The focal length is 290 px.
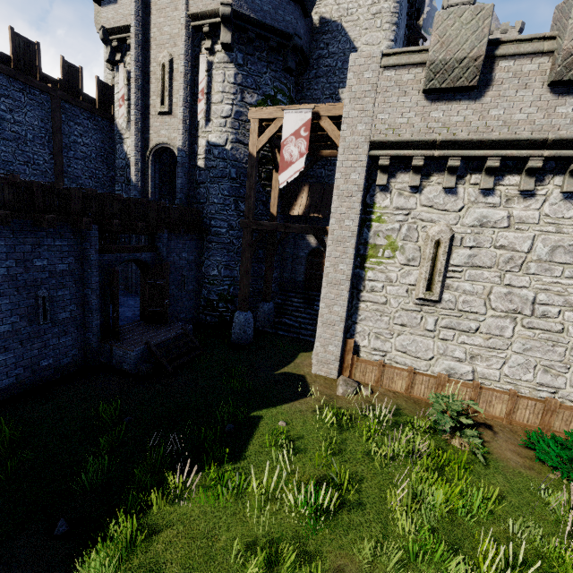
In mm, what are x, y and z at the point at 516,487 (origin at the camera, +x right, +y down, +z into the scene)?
(5367, 4697, 6695)

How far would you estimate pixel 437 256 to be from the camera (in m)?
9.30

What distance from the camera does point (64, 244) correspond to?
8531 millimetres

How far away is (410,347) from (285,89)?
13.6m

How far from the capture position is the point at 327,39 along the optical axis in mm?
15109

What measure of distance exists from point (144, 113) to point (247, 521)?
17.6 m

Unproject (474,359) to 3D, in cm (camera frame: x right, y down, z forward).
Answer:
(617, 240, 942)

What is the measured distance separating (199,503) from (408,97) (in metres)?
11.6

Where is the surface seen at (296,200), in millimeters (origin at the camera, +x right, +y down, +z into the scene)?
(576, -4834, 16031)

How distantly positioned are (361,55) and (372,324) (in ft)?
28.5

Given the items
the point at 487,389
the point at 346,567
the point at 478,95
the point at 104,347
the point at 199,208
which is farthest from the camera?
the point at 199,208

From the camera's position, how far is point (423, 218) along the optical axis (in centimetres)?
935

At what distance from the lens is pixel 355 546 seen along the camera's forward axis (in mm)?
4695

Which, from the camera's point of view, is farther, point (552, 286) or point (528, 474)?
point (552, 286)

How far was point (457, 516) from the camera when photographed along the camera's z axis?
570 centimetres

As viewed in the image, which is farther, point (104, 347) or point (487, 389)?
point (104, 347)

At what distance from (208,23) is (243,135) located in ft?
15.3

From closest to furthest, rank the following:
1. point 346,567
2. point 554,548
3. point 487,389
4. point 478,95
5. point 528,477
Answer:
point 346,567 → point 554,548 → point 528,477 → point 478,95 → point 487,389

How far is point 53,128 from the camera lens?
1379 centimetres

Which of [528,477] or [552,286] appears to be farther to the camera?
[552,286]

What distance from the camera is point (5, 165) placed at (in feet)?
40.7

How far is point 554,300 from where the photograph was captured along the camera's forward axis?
8.48 meters

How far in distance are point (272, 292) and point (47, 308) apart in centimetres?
1061
